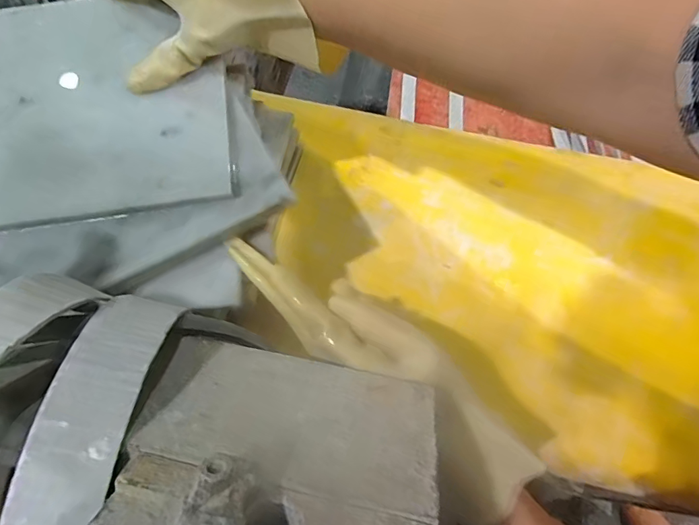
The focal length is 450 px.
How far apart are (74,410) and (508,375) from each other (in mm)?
343

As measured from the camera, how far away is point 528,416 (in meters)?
0.388

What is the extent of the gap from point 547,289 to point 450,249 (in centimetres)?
9.8

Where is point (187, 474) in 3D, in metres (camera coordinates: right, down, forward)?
(-0.062, 0.081, 0.165)

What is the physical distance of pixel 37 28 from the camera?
0.357m

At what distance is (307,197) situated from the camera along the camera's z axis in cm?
47.9

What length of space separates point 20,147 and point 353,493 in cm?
32.6

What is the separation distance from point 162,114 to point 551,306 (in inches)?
14.74

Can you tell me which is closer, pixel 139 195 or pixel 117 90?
pixel 139 195

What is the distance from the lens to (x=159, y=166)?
31.0 cm

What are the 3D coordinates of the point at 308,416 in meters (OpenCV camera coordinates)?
(-0.019, 0.071, 0.203)

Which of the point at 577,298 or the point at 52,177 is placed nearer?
the point at 52,177

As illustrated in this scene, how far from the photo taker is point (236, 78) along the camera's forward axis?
37.7cm

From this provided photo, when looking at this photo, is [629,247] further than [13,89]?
Yes

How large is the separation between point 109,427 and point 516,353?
34.3 cm

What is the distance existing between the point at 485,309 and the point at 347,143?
0.753 feet

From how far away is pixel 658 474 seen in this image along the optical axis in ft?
1.226

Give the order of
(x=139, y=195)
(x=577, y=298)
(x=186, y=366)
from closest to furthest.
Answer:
(x=186, y=366) → (x=139, y=195) → (x=577, y=298)

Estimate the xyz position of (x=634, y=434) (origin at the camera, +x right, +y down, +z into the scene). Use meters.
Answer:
(0.242, 0.147, 0.384)

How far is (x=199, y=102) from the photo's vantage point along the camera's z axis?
12.78 inches

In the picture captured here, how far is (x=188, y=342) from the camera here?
0.241m

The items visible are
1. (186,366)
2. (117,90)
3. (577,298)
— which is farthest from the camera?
(577,298)

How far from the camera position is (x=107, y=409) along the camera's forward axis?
0.586 feet
